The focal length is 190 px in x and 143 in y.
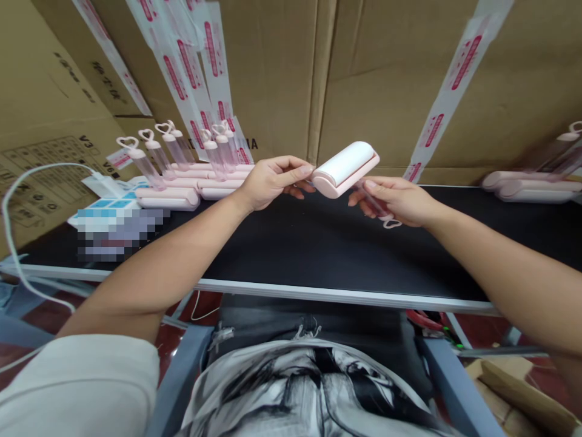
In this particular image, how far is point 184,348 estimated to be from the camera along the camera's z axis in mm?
361

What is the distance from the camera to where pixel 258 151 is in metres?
0.479

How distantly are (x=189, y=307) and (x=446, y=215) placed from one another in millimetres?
1113

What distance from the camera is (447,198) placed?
0.584 m

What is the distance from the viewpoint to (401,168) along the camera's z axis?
19.78 inches

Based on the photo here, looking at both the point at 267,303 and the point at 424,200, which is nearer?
the point at 424,200

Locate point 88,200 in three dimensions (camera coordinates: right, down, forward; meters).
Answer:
(-0.451, -0.054, 0.411)

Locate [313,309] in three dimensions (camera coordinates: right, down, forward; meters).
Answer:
(0.051, 0.282, 0.454)

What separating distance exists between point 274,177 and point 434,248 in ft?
1.070

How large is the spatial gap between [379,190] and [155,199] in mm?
427

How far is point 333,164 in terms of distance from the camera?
260mm

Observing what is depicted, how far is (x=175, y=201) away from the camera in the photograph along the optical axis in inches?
15.22

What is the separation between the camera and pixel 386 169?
510 mm

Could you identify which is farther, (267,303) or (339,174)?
(267,303)

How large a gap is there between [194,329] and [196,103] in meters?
0.631

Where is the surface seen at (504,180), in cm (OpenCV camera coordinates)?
(49.5, -11.6, 46.8)

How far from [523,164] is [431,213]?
430mm

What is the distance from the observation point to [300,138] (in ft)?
1.477

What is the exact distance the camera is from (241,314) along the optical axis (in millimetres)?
437

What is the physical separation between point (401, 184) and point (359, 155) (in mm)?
79
